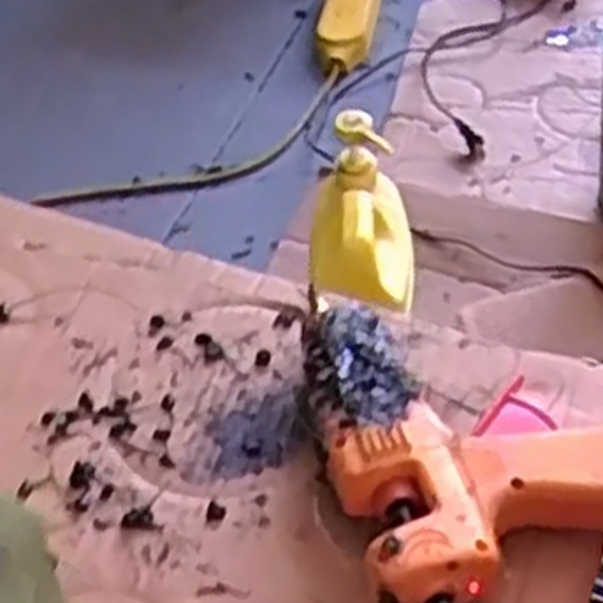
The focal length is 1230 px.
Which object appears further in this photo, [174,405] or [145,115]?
[145,115]

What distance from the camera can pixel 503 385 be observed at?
1.897ft

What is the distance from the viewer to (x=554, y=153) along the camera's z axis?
1206 mm

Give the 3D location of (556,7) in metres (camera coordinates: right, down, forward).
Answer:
(0.291, -0.334, 1.382)

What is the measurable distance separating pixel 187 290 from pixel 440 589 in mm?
235

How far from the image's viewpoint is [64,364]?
634 millimetres

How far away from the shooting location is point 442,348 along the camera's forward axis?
617 mm

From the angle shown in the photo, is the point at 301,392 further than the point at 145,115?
No

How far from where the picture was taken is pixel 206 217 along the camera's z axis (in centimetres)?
119.7

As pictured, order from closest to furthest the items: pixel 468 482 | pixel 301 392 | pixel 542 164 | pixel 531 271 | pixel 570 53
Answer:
pixel 468 482 → pixel 301 392 → pixel 531 271 → pixel 542 164 → pixel 570 53

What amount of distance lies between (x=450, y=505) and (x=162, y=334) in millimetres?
197

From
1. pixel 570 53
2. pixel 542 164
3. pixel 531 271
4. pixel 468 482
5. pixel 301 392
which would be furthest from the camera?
pixel 570 53

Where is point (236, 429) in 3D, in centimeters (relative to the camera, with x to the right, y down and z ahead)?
(-3.1, 6.1, 59.9)

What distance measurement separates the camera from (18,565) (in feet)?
1.372

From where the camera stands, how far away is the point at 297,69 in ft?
4.338

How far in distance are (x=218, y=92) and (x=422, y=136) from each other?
0.244m

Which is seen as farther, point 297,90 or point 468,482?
point 297,90

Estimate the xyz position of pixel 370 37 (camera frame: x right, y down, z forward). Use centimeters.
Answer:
(7.6, -29.2, 134.5)

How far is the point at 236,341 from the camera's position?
2.097ft

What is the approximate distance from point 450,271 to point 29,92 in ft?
1.834

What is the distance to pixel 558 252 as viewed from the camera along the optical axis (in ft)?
3.577

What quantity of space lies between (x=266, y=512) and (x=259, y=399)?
0.066 meters

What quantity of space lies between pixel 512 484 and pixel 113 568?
0.589 feet
